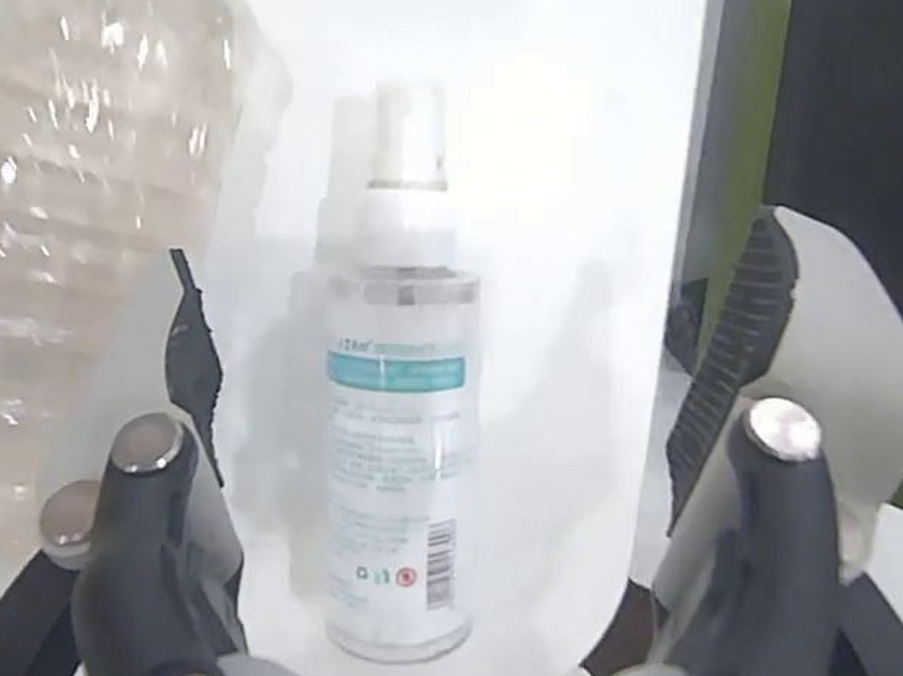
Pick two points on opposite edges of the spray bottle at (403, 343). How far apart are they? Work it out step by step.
Real size: about 15.2 cm
Edge pixels: (403, 85), (403, 660)
Size in pixels = 660 - 85 = 575 px
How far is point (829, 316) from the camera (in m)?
0.090
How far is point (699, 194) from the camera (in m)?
0.922
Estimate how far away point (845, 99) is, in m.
0.820
